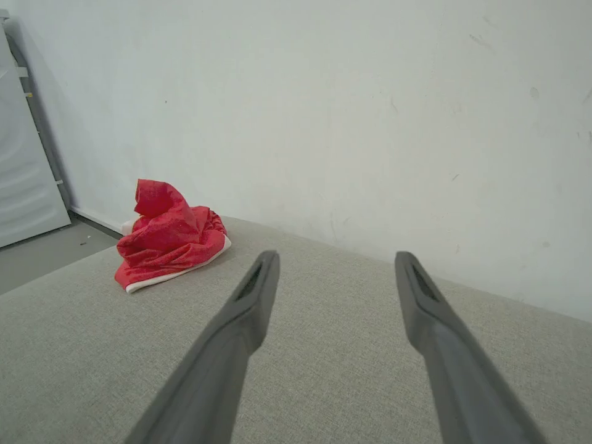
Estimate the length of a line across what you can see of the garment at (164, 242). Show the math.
True size ≈ 12.5 cm
Edges: (122, 229), (214, 259)
Apparent size = √((214 − 122)² + (259 − 229)²) = 97 px
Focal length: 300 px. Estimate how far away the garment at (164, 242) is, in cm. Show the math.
Depth = focal length × true size / apparent size = 300 × 12.5 / 97 = 38.7 cm
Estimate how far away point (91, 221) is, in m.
1.441
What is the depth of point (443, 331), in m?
0.076
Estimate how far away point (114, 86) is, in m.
0.892
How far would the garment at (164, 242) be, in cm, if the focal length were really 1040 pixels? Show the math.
Depth = focal length × true size / apparent size = 1040 × 12.5 / 97 = 134.0 cm
